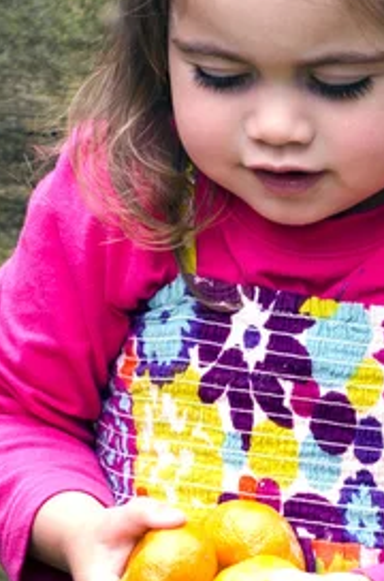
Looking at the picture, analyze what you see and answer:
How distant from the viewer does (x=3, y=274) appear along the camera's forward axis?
218 cm

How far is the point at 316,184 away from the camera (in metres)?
1.95

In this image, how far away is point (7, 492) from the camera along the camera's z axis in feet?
6.84

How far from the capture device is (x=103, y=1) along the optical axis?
2.49 meters

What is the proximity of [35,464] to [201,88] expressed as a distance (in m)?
0.43

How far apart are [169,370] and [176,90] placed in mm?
292

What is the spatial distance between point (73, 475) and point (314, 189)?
397 millimetres

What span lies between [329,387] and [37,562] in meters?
0.36

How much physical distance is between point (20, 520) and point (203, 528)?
8.0 inches

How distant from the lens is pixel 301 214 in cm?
197

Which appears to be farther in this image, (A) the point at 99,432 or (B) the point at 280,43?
(A) the point at 99,432

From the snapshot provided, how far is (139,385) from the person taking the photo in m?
2.12

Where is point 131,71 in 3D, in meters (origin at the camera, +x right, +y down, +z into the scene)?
(-0.06, -0.23, 2.17)

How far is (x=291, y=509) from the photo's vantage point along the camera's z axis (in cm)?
204

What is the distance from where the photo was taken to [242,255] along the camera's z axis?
6.76 feet

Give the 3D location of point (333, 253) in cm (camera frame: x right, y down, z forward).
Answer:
(14, -4, 202)

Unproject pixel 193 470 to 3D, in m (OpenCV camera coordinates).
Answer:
(0.00, 0.18, 2.08)

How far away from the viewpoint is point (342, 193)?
1.95 metres

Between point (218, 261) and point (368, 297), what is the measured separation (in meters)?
0.16
